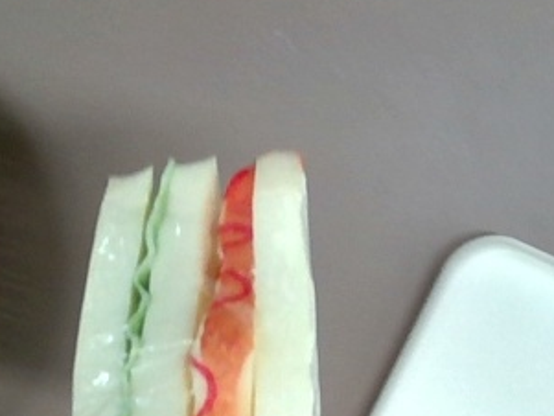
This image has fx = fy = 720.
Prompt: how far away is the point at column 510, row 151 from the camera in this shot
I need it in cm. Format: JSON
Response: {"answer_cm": 42.8}

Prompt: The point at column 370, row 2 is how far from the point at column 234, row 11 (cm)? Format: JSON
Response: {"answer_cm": 7.6}

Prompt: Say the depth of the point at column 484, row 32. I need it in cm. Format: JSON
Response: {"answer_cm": 41.9}

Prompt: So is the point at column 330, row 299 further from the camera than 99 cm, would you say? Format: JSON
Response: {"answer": false}

